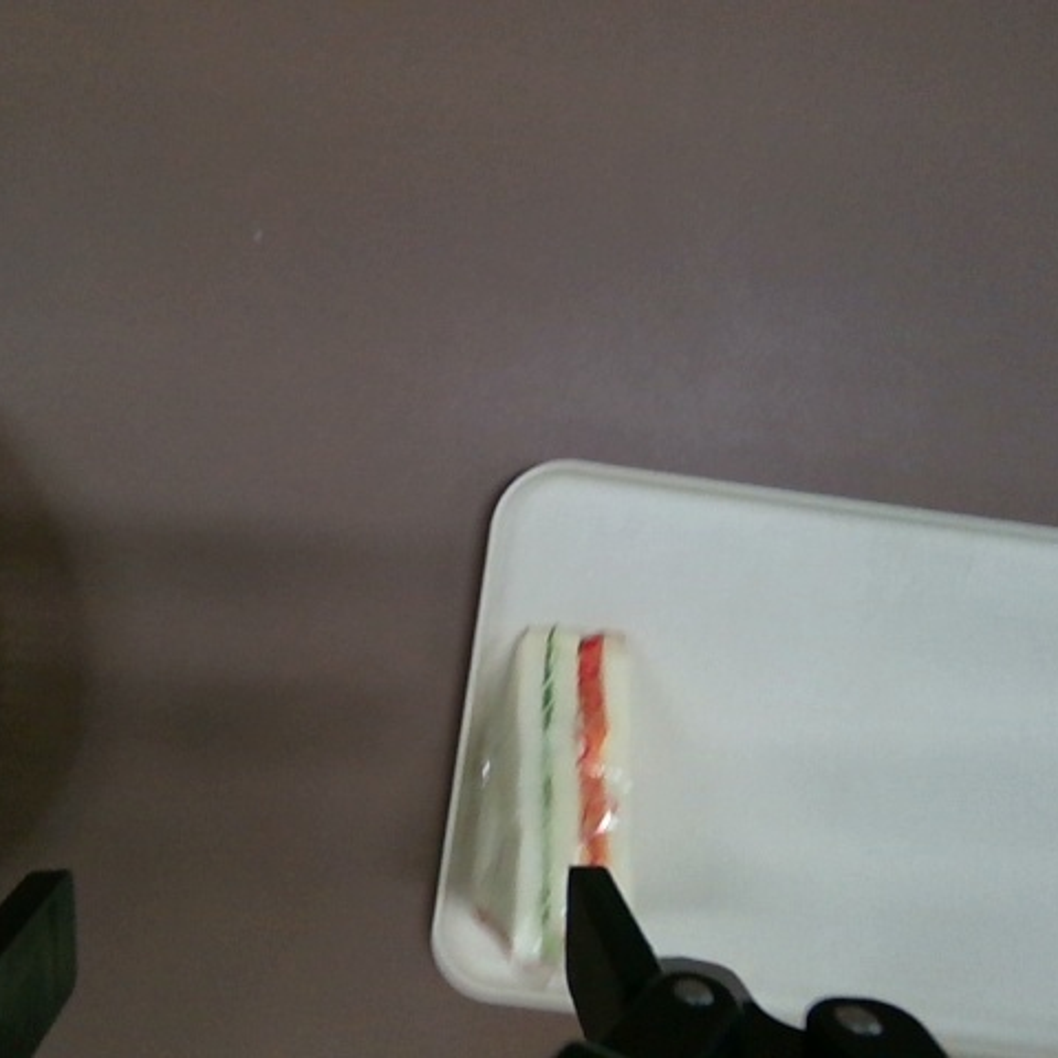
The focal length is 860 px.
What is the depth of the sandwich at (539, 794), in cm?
36.8
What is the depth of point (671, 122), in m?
0.392
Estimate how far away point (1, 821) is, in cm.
41.7
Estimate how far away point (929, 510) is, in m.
0.406
